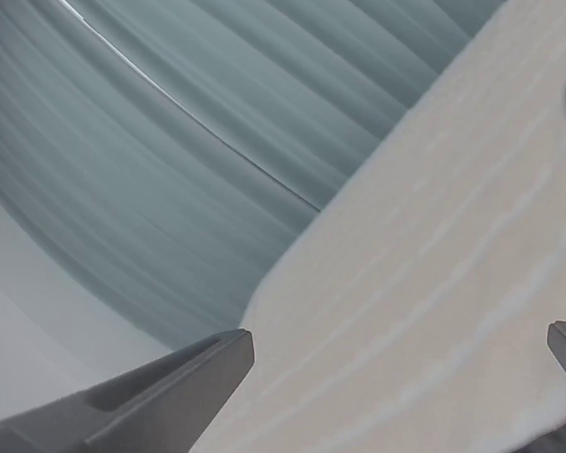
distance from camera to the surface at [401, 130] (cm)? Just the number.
79.4
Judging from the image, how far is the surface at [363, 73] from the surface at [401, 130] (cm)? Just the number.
49.1
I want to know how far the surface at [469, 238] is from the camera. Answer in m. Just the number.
0.266
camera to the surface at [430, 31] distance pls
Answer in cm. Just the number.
98.8
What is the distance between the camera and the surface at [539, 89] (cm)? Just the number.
26.8
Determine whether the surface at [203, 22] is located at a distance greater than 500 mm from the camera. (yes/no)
Yes.
